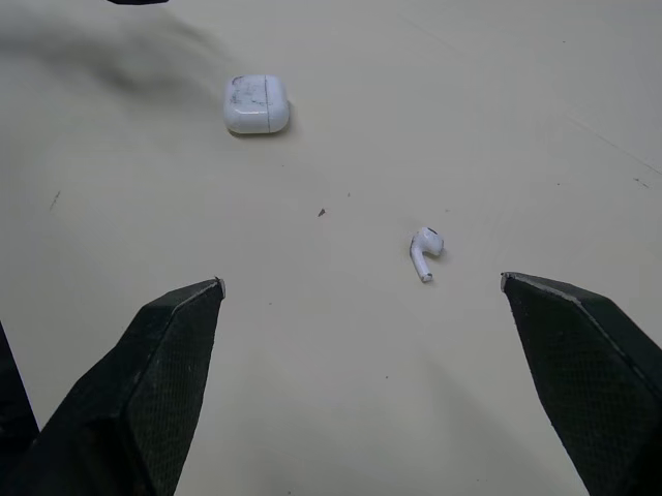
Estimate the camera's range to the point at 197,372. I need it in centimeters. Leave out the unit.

8.4

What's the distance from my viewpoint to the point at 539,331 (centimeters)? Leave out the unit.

8.6

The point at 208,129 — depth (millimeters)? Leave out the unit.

279

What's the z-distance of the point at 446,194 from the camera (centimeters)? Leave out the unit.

25.5

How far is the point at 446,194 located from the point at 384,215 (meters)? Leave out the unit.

0.045

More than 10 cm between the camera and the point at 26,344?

Yes

